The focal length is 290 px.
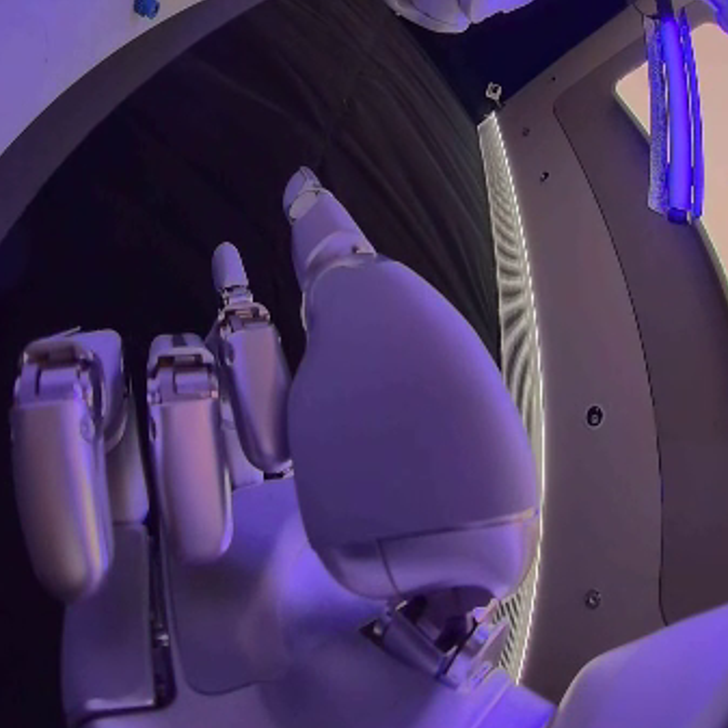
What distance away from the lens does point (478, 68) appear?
2.17 m

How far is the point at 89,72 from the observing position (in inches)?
5.26

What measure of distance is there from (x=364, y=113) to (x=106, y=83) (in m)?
1.18

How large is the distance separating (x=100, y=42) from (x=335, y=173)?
2.818 feet

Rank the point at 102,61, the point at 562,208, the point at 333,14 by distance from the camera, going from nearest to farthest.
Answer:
the point at 102,61
the point at 333,14
the point at 562,208

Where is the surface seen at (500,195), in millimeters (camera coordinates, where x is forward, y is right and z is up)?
(2054, 1125, 1016)

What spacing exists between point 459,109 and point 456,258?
1.72 metres

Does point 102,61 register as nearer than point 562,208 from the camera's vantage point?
Yes

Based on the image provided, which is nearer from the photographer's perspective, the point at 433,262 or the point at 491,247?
the point at 433,262

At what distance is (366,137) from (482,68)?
2.21 m

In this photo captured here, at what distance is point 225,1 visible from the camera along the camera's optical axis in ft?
0.91

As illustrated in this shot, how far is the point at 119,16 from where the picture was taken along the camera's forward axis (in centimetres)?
11.6

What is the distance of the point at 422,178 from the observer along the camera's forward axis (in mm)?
1368

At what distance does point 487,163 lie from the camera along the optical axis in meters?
2.27

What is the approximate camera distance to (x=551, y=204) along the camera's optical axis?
1.70 metres

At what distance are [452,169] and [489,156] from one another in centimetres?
95.4

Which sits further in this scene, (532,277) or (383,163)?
(532,277)

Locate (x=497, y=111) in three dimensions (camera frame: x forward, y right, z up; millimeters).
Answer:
(2439, 1509, 2010)

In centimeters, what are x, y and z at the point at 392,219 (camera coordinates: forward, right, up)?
(110.3, 12.3, 45.6)

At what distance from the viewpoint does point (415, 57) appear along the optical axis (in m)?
1.82

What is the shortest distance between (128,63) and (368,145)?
104.8 cm

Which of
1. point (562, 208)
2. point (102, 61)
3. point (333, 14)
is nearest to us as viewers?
point (102, 61)

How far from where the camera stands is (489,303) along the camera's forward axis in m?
1.67
